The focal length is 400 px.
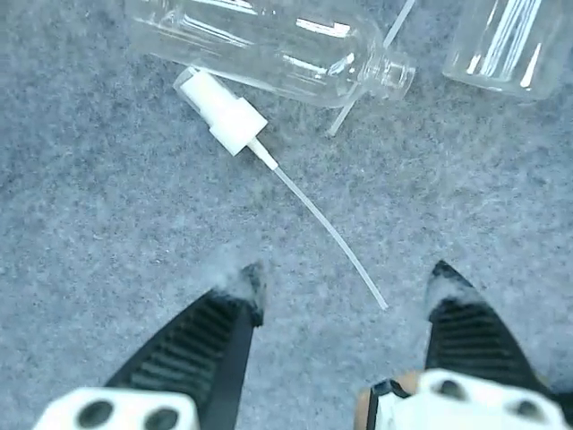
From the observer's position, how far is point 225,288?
0.115 m

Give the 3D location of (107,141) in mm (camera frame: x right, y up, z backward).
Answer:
(-94, 38, -212)

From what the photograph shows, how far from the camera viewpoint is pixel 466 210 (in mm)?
207

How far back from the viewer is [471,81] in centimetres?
18.4

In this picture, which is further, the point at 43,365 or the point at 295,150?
the point at 43,365

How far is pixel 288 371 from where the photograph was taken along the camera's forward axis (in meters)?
0.258

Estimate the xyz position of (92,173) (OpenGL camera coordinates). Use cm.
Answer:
(-10.5, 2.2, -21.9)

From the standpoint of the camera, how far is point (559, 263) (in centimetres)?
21.4

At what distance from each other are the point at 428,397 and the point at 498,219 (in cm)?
15.9

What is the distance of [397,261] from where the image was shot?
222 mm

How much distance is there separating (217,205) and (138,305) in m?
0.086

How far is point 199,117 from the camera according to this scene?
0.202 metres

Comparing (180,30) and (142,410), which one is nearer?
(142,410)

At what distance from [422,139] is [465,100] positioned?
0.98 inches

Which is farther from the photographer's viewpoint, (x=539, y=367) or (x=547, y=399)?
(x=539, y=367)

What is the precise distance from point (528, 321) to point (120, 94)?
25.1 centimetres

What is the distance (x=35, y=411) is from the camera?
0.972 ft

